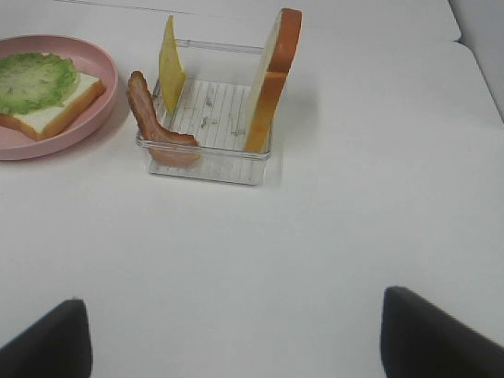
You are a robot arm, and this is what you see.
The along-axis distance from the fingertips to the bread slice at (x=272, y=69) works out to 33.9 cm.
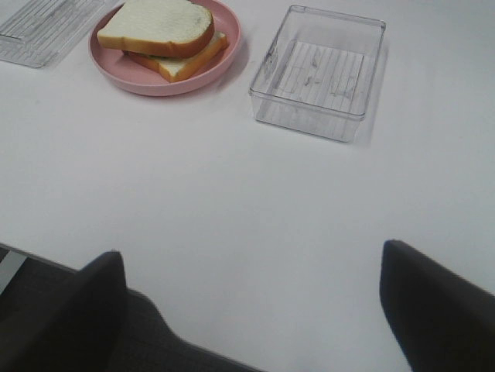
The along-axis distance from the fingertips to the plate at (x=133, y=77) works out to 42.7 cm.
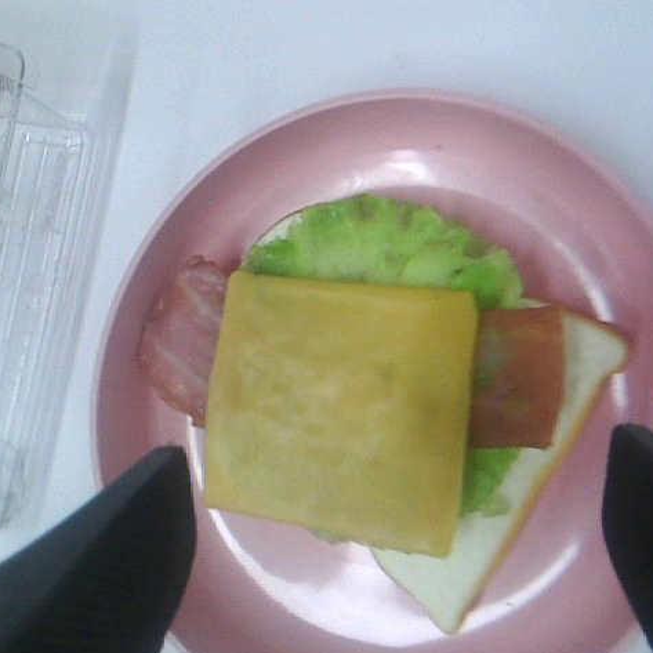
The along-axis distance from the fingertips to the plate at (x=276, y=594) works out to 9.8 cm.
